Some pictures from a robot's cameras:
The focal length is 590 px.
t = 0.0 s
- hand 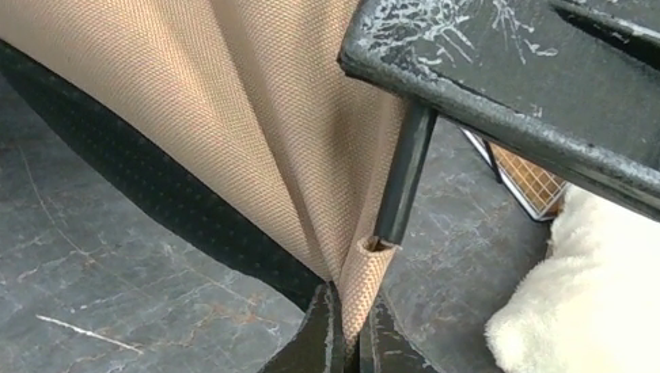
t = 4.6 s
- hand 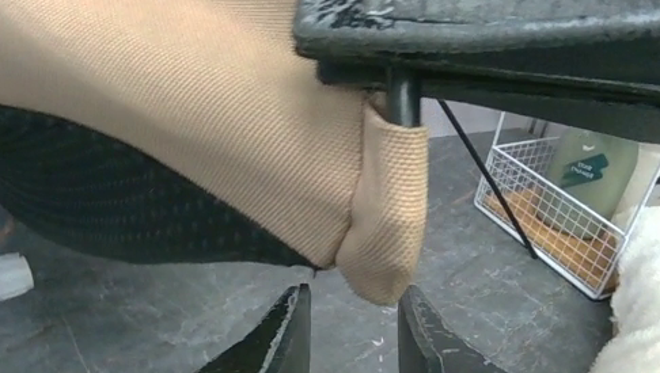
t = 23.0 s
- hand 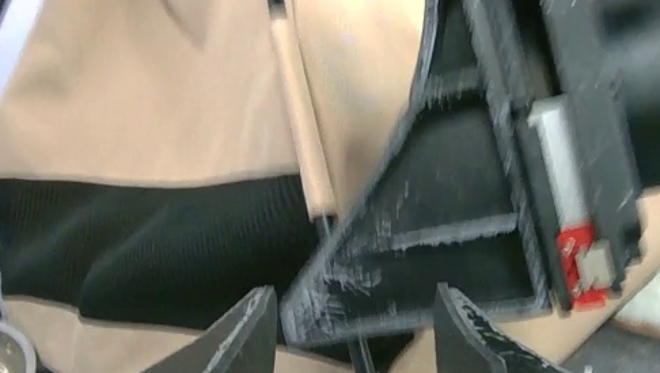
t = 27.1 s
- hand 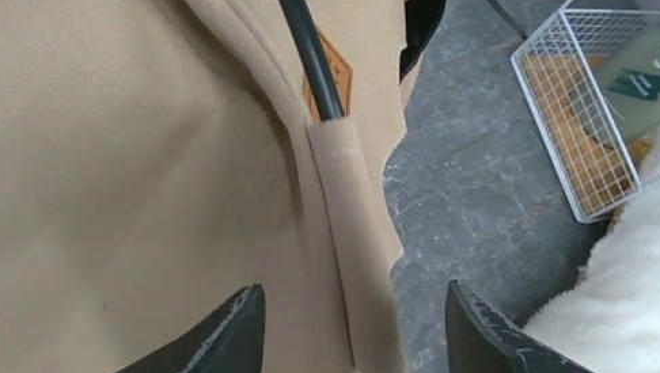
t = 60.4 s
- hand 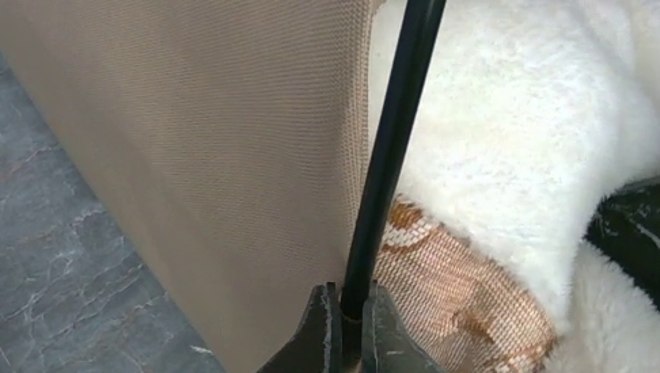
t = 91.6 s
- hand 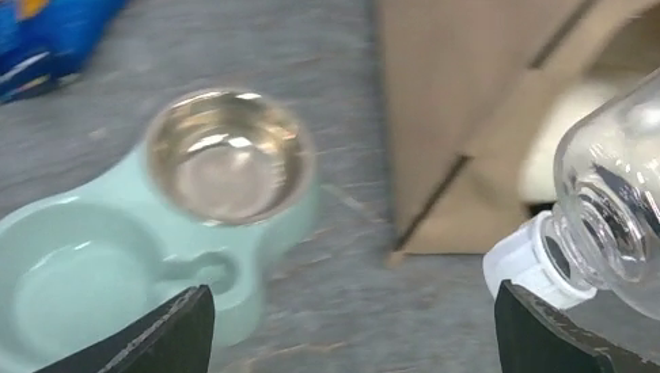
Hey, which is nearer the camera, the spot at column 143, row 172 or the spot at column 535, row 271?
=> the spot at column 535, row 271
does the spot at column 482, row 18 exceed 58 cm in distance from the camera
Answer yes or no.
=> no
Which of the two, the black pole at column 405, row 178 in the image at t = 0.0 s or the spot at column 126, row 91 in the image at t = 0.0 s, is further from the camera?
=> the spot at column 126, row 91 in the image at t = 0.0 s
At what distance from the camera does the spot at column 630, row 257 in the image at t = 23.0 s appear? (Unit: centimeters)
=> approximately 13.3 cm
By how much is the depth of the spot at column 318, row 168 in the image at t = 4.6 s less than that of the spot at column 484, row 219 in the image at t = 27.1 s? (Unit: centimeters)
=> 43.0 cm
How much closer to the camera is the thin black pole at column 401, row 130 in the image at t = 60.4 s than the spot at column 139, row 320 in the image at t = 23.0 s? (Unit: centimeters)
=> 22.6 cm
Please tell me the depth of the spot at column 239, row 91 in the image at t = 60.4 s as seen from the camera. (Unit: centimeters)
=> approximately 14.9 cm
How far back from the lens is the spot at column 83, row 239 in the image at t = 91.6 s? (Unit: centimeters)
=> approximately 45.2 cm
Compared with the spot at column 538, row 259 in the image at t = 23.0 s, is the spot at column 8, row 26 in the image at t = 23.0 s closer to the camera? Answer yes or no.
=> no
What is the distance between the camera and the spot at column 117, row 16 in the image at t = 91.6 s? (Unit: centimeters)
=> approximately 59.9 cm
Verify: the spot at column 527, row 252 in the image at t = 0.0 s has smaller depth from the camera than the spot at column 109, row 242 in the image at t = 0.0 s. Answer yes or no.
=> no
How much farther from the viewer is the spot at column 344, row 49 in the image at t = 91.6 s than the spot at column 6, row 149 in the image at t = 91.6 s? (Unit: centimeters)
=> approximately 13.4 cm
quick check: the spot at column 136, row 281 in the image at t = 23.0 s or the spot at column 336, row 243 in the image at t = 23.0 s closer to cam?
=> the spot at column 336, row 243 in the image at t = 23.0 s
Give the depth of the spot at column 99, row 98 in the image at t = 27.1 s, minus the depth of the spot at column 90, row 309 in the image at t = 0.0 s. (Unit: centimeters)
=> -23.3 cm
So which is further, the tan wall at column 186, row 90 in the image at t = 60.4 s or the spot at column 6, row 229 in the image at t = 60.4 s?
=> the spot at column 6, row 229 in the image at t = 60.4 s
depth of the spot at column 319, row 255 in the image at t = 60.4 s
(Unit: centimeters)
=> approximately 14.6 cm
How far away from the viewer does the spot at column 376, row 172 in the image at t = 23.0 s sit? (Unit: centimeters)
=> approximately 16.4 cm
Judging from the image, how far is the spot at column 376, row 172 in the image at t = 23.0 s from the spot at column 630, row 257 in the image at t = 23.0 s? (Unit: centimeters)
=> approximately 6.8 cm
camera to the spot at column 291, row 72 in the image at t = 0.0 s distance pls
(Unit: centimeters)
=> approximately 13.7 cm
